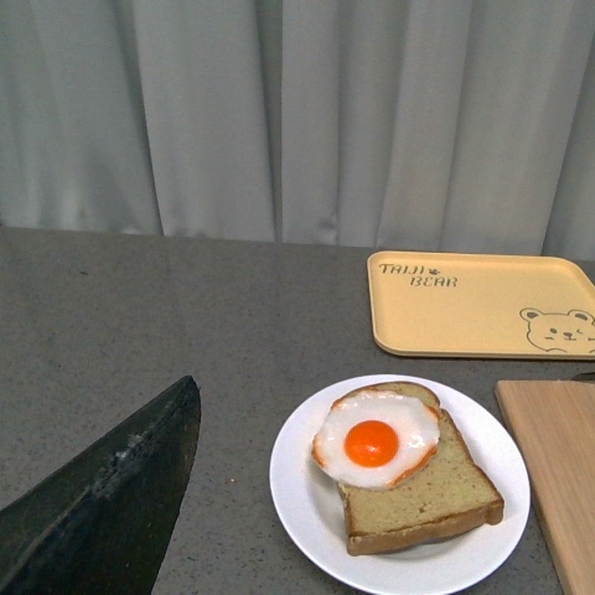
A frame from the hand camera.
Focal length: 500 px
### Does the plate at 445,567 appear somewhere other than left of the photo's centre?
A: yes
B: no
A

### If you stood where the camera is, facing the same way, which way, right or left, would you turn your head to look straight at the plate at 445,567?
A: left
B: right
B

